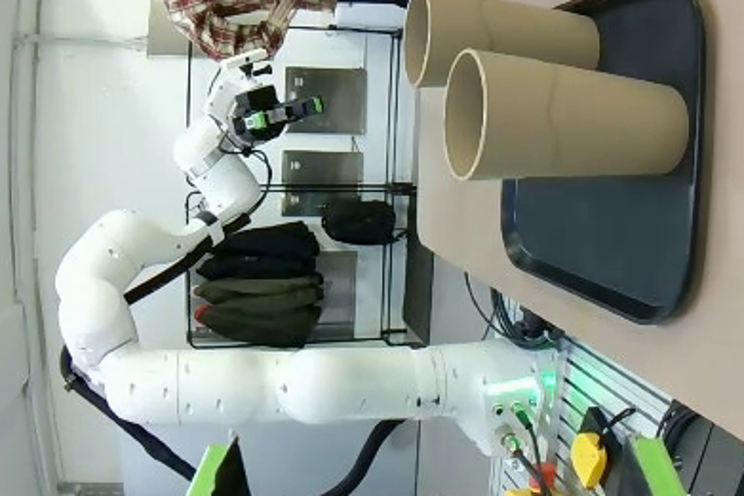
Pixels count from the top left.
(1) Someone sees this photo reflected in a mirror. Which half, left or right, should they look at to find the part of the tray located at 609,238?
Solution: left
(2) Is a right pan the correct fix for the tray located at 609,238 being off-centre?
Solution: yes
